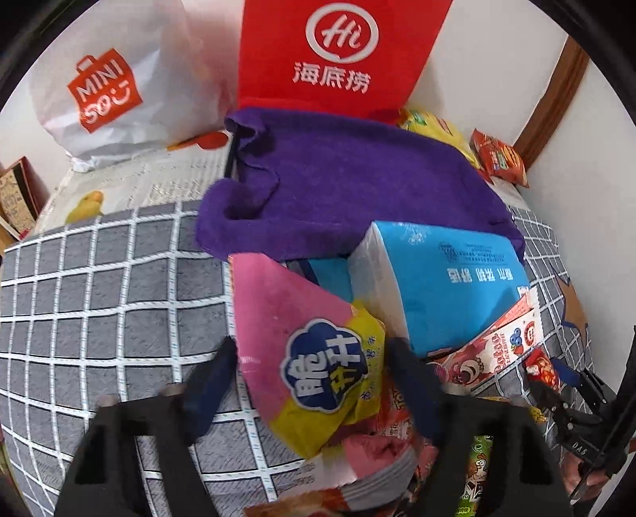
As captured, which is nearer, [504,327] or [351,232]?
[504,327]

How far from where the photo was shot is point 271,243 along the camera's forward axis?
15.7 centimetres

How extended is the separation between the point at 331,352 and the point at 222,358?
0.04 m

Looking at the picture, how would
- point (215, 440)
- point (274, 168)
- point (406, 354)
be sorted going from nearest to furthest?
point (406, 354)
point (215, 440)
point (274, 168)

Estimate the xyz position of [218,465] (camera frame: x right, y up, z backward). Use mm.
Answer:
(-57, -114, -105)

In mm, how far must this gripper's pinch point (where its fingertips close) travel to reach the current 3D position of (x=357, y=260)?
71

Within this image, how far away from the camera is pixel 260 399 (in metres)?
0.09

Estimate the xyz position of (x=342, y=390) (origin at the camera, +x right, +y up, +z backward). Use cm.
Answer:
(1.1, -4.6, -9.0)

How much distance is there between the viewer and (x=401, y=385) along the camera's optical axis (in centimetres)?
8.6

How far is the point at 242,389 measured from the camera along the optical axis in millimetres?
134

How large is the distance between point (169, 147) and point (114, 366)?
0.26 metres

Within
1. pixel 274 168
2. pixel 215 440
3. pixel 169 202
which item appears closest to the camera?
pixel 215 440

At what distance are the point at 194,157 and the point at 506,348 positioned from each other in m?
0.33

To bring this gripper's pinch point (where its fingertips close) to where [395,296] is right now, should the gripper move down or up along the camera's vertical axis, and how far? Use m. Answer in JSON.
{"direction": "up", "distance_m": 0.024}

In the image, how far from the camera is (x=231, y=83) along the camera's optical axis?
0.25m

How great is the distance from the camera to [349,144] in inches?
11.19

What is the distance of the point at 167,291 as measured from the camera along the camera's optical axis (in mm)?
151

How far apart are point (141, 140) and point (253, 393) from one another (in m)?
0.30

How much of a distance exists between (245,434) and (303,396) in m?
0.07

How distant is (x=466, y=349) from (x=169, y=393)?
135 millimetres

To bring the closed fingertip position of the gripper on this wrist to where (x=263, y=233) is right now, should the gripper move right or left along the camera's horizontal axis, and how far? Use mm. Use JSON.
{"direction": "left", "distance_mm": 31}

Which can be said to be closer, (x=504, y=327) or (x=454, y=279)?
(x=504, y=327)

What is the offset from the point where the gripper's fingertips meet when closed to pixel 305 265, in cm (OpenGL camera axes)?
(-0.6, 4.3, -5.4)

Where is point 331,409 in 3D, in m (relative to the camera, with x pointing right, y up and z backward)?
(0.007, -0.054, -0.089)

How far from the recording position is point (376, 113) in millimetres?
273

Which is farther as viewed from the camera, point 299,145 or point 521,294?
point 299,145

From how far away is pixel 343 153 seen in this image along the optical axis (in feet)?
0.90
